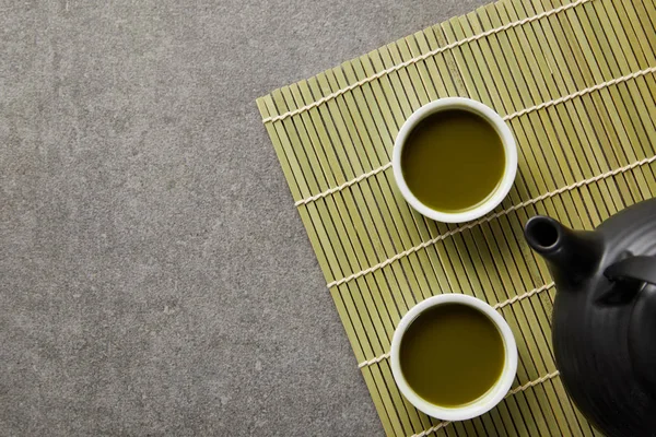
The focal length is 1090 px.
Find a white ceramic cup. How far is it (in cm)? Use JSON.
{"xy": [485, 398], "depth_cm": 62.4}
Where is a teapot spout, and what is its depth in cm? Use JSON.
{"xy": [564, 249], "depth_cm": 50.1}
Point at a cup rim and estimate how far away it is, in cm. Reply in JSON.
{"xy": [504, 141], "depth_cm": 61.9}
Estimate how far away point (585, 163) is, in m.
0.640
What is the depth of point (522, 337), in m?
0.639
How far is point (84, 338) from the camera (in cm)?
69.1
